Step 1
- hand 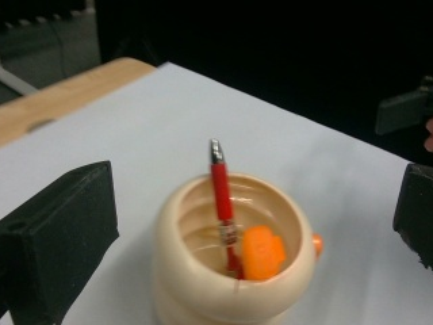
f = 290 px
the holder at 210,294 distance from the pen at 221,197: 2.6 inches
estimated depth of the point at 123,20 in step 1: 52.1 inches
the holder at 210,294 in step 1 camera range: 6.0 inches
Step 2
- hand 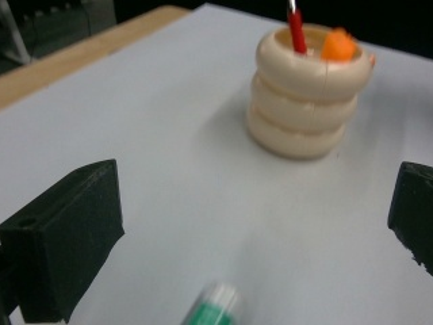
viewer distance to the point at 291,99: 9.8 inches
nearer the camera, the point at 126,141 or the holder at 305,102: The holder at 305,102
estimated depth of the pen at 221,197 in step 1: 7.8 inches
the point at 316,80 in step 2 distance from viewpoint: 9.0 inches
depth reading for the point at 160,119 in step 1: 16.3 inches
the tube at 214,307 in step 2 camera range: 6.4 inches
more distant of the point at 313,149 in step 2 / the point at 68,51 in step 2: The point at 68,51 in step 2
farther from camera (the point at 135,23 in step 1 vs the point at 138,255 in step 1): The point at 135,23 in step 1
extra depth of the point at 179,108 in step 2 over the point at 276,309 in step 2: 6.0 inches
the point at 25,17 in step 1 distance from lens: 77.9 inches
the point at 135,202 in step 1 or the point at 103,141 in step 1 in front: The point at 135,202 in step 1
